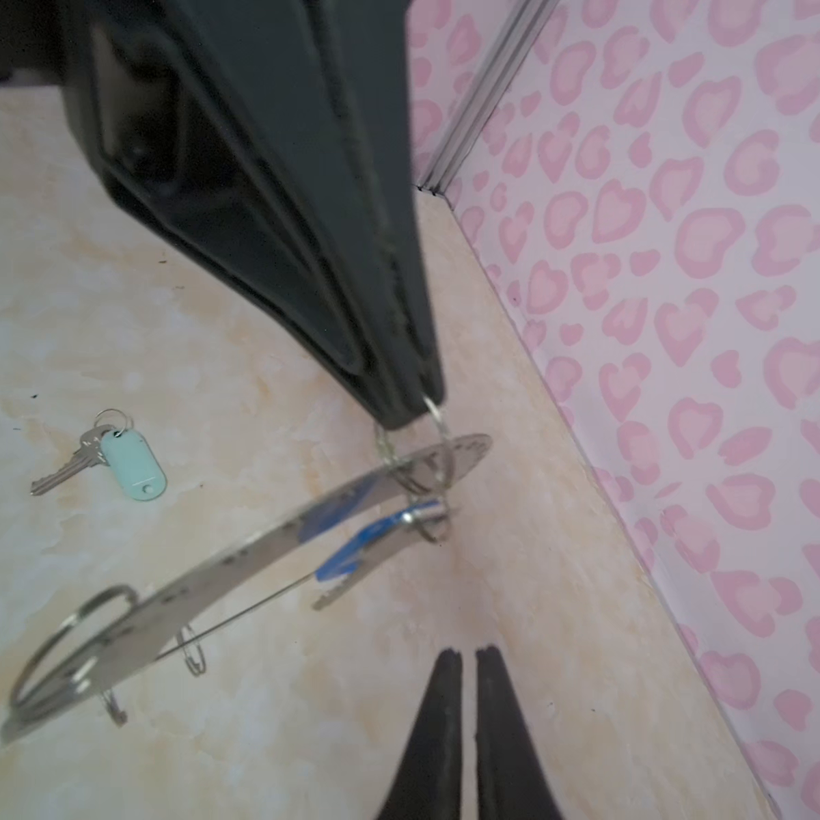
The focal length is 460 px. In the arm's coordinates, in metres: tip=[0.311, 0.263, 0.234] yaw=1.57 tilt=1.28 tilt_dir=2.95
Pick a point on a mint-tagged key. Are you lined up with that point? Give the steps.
Mint-tagged key: pixel (128, 462)
Spot straight below the gripper: (227, 794)
Offset right in the image ≈ -0.113 m
Offset up in the image ≈ 0.145 m
Image right, in the arm's axes = (cos(yaw), sin(yaw)) = (cos(1.57), sin(1.57)) = (0.001, 1.000)
Image up, in the arm's axes = (-sin(yaw), cos(yaw)) = (-1.000, 0.001)
Move = offset right × image right + offset up × image up = -0.113 × (0.001, 1.000) + 0.145 × (-1.000, 0.001) = (-0.145, -0.113) m
New position = tip + move = (0.311, 0.263) + (-0.145, -0.113) = (0.166, 0.150) m
Distance to move = √((-0.145)² + (-0.113)²) = 0.184 m
Lined up (within 0.02 m)? 0.184 ≥ 0.02, so no
